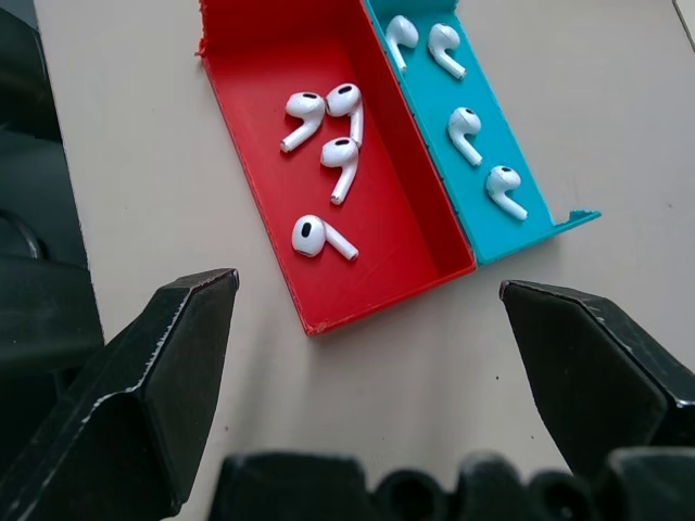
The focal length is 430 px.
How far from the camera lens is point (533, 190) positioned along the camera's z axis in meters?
0.23

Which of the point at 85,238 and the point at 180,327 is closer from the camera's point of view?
the point at 180,327

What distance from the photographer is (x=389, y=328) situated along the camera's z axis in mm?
193

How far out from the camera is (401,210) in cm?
20.7

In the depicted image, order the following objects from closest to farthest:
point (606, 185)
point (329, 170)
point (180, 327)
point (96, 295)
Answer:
point (180, 327) < point (96, 295) < point (329, 170) < point (606, 185)

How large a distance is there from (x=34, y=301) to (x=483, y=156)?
0.33 metres

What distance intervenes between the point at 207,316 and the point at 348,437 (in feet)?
0.40

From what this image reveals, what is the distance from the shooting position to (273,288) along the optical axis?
187 millimetres

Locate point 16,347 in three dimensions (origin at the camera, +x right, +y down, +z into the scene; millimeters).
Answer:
(-229, 62, 299)

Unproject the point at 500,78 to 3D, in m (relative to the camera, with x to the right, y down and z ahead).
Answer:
(0.090, -0.103, 0.241)

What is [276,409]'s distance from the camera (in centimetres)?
17.5

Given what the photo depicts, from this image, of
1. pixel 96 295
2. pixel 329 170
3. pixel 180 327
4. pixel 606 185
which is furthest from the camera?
pixel 606 185

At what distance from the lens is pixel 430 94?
22.6 centimetres

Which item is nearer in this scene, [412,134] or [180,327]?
[180,327]

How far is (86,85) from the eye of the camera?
19.1cm

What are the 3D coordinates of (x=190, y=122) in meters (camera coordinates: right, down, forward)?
(-0.069, -0.064, 0.197)

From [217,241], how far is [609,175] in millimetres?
218

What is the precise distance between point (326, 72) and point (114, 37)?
3.95 inches

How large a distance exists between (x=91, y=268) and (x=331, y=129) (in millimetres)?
123

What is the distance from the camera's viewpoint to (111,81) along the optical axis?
0.635ft

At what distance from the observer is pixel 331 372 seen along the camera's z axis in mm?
183

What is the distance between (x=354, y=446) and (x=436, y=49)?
202 mm

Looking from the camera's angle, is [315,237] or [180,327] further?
[315,237]
